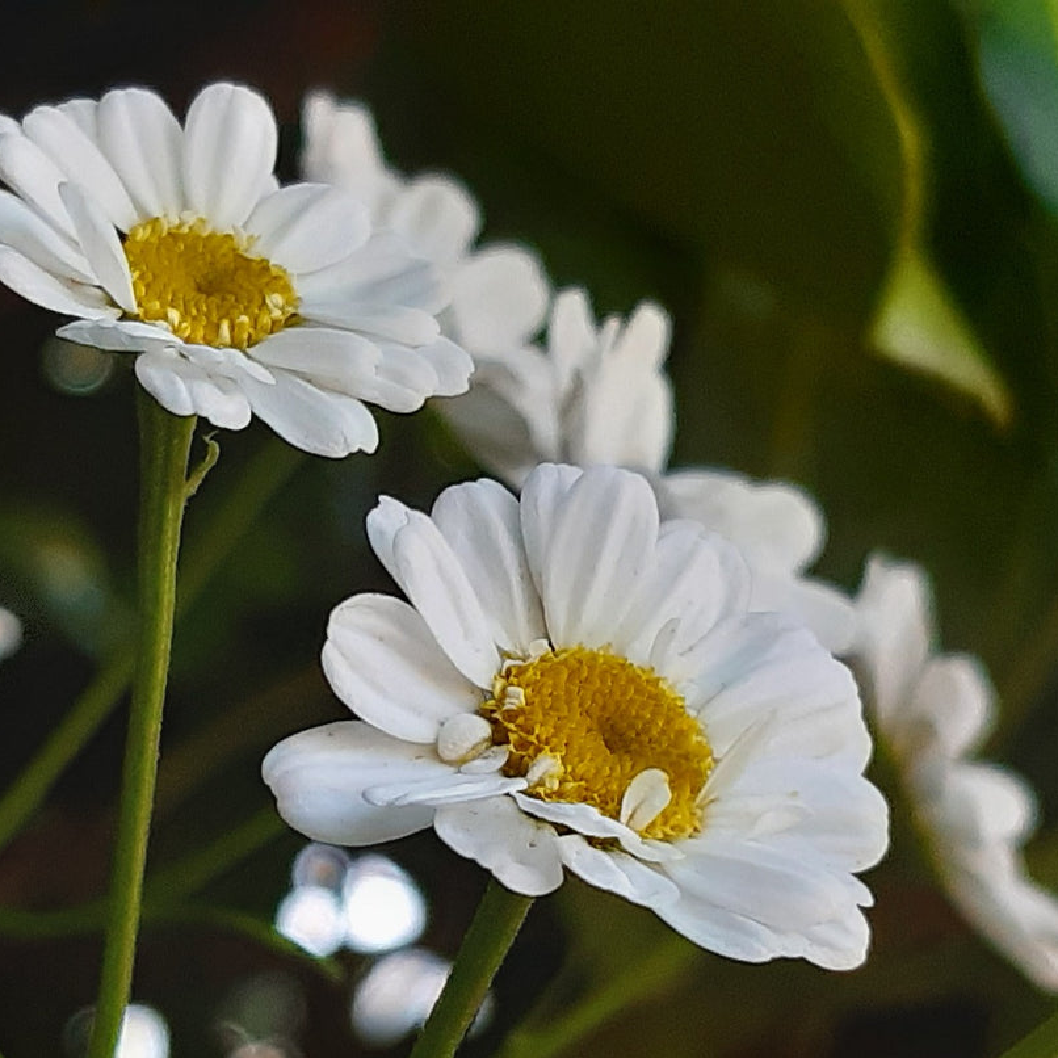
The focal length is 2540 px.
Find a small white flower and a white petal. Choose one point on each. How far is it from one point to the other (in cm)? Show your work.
Small white flower: pixel (599, 716), depth ≈ 9.6 cm
White petal: pixel (343, 781), depth ≈ 9.2 cm
Difference across the image ≈ 1.0 cm
Depth difference = 9.6 - 9.2 = 0.4 cm
Total distance = √(difference across the image² + depth difference²) = √(1.0² + 0.4²) = 1.1 cm
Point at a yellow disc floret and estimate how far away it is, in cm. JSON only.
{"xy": [599, 734], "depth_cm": 9.6}
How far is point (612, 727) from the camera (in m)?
0.10
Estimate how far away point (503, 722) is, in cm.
9.6
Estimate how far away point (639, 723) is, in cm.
9.7
